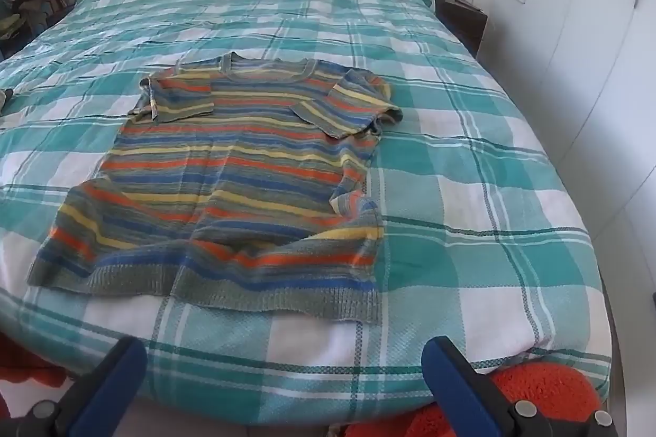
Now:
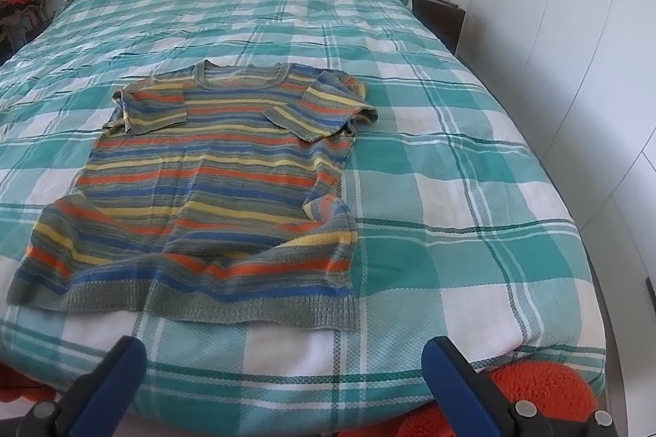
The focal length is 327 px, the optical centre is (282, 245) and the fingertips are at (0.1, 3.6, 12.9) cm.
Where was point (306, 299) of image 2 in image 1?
[330, 291]
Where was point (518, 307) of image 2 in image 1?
[531, 310]
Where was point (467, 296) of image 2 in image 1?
[483, 296]
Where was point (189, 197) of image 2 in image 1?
[217, 186]
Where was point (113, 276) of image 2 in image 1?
[140, 260]
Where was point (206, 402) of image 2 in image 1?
[227, 389]
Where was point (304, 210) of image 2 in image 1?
[331, 205]
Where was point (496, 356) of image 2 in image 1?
[509, 356]
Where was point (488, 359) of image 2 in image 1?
[501, 358]
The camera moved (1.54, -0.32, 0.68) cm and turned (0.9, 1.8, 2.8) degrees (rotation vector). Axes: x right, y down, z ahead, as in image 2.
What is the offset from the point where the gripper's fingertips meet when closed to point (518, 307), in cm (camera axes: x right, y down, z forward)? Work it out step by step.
Match in image 1: (531, 310)
Lens distortion: too large to triangulate
Depth by eye ≈ 25.3 cm
Right of the camera ≈ 22.9 cm
Down from the camera ≈ 6.1 cm
From the fingertips = (right, down, depth) - fingertips = (22.9, 6.1, 25.3) - (0.1, 3.6, 12.9) = (22.8, 2.5, 12.4) cm
Between the fingers? no
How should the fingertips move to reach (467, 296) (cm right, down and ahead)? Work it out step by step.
Match in image 1: (483, 296)
Lens distortion: too large to triangulate
Depth by eye ≈ 27.2 cm
Right of the camera ≈ 17.6 cm
Down from the camera ≈ 4.8 cm
From the fingertips = (right, down, depth) - fingertips = (17.6, 4.8, 27.2) - (0.1, 3.6, 12.9) = (17.5, 1.2, 14.3) cm
Between the fingers? no
